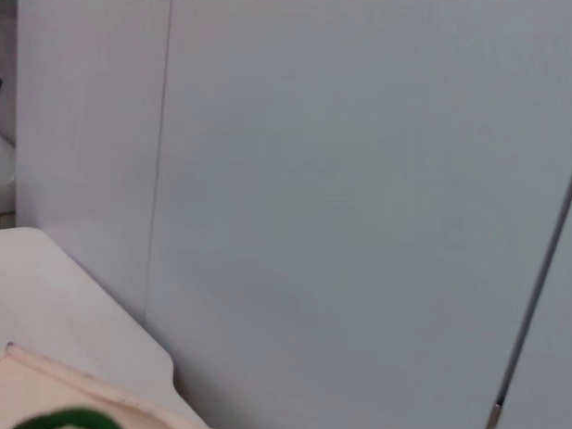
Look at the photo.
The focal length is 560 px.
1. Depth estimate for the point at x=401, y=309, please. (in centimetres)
36.2 centimetres.
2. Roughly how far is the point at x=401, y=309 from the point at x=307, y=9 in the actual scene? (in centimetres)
22.3 centimetres.
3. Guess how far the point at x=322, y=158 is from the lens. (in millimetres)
407 millimetres.
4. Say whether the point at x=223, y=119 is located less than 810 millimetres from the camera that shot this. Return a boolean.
True
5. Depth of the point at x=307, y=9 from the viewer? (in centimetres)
41.0 centimetres.
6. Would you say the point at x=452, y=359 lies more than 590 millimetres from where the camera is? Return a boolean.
False
